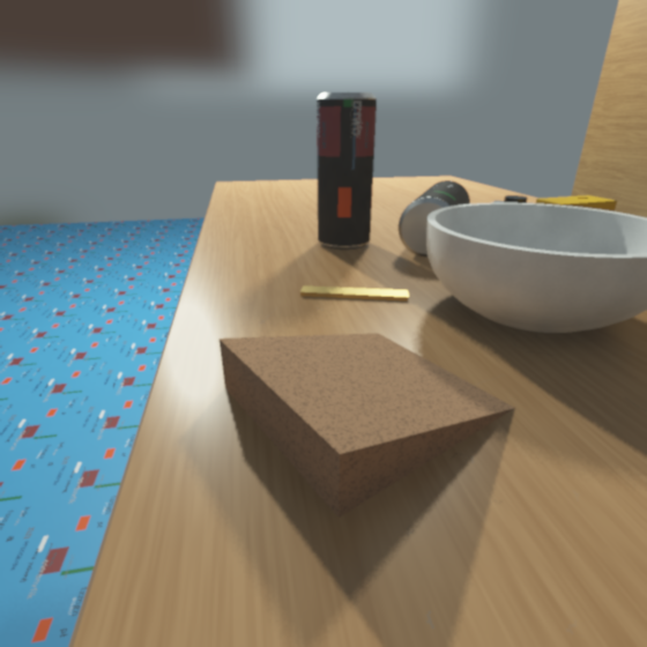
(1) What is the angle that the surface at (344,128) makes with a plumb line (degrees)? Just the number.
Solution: 0
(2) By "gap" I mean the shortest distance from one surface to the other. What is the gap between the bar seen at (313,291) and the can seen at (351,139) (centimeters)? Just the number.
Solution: 11
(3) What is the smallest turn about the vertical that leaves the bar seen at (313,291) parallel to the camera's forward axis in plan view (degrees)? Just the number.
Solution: 83
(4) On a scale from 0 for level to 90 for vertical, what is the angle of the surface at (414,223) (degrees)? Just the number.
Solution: 90
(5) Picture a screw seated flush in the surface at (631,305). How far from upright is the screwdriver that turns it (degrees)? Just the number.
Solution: 66
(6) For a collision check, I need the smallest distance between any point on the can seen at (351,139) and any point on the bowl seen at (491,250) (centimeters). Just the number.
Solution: 10
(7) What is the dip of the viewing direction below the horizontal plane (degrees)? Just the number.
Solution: 26
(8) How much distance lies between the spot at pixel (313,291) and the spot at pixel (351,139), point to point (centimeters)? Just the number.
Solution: 15
